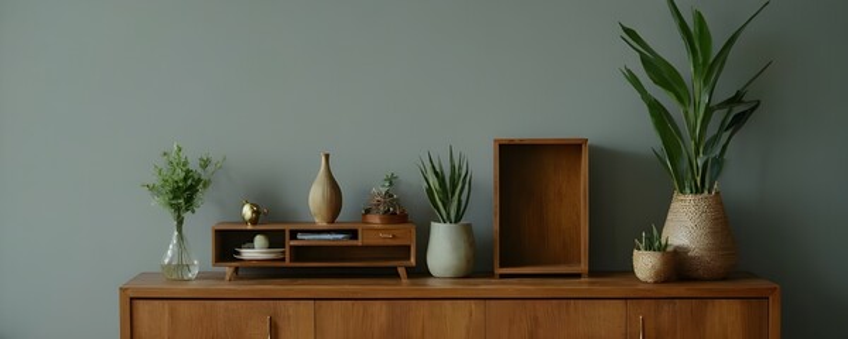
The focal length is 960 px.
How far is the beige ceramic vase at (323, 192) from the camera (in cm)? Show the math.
Opposite edges: (325, 151), (325, 224)
Actual size: about 25.6 cm
Size in the image = 224 - 151 = 73 px
Depth = focal length * actual size / size in the image = 960 * 25.6 / 73 = 336.7 cm
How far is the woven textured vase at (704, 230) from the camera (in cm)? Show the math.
Opposite edges: (699, 194), (699, 279)
Actual size: about 29.6 cm
Size in the image = 279 - 194 = 85 px
Depth = focal length * actual size / size in the image = 960 * 29.6 / 85 = 334.3 cm
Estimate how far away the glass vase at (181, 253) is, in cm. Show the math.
Opposite edges: (177, 224), (177, 280)
Actual size: about 19.6 cm
Size in the image = 280 - 224 = 56 px
Depth = focal length * actual size / size in the image = 960 * 19.6 / 56 = 336.0 cm
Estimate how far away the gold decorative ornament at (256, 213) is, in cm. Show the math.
Opposite edges: (240, 212), (268, 212)
Actual size: about 9.6 cm
Size in the image = 268 - 240 = 28 px
Depth = focal length * actual size / size in the image = 960 * 9.6 / 28 = 329.1 cm
